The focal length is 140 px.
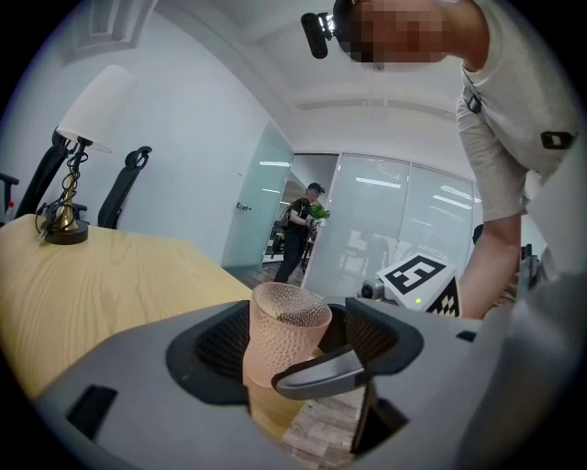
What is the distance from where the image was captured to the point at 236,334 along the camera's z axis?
0.068 meters

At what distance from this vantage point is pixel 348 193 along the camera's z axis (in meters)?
1.888

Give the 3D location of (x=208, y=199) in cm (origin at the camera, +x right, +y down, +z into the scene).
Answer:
(-96.0, -38.8, 136.9)

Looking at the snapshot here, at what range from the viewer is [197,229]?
1.343m

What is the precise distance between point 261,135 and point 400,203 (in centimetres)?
212.5

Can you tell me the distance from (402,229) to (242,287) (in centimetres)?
195.9

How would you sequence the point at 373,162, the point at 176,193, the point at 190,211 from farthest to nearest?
the point at 373,162
the point at 190,211
the point at 176,193

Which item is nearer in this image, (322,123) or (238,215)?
(238,215)

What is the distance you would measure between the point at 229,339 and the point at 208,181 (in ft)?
5.460

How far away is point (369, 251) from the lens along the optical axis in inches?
66.50

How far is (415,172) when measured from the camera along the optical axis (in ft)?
4.914

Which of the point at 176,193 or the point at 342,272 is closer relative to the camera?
the point at 176,193

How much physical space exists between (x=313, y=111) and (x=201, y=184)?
261.8cm

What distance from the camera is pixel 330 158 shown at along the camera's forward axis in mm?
2219

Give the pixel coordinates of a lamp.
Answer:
(95, 108)

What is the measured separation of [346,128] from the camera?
1.984m

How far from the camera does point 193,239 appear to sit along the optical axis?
1327mm

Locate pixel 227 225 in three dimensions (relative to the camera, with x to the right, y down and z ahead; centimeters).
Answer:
(-85.9, -11.8, 166.6)
